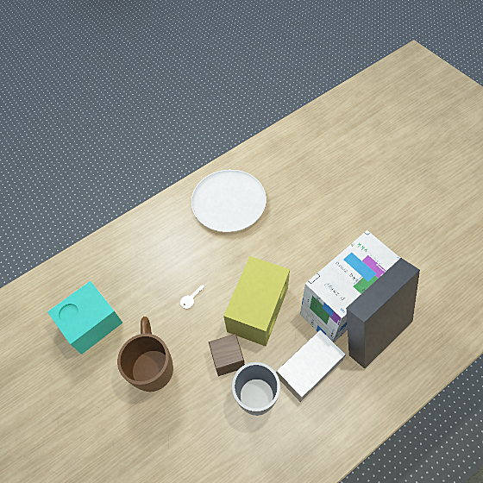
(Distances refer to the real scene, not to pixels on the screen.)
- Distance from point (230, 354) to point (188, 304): 13 centimeters
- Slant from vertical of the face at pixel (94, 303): 90°
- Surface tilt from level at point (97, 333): 90°
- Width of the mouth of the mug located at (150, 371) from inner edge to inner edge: 7 centimeters
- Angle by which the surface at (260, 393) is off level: 0°
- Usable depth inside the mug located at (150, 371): 6 centimeters
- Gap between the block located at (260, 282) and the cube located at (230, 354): 1 centimeter
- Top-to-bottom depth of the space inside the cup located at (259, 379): 6 centimeters
